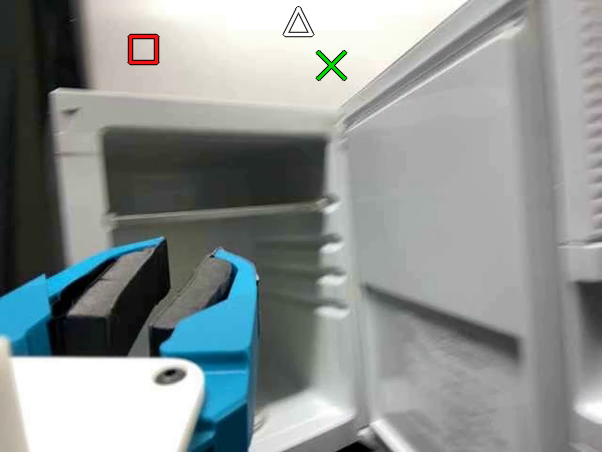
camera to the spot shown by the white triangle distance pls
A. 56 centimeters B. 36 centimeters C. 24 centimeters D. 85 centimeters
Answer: A. 56 centimeters
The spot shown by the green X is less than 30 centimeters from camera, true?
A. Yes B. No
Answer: B. No
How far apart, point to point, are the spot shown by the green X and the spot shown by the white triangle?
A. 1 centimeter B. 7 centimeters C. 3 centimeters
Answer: B. 7 centimeters
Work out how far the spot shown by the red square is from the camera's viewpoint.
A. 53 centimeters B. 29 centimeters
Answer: A. 53 centimeters
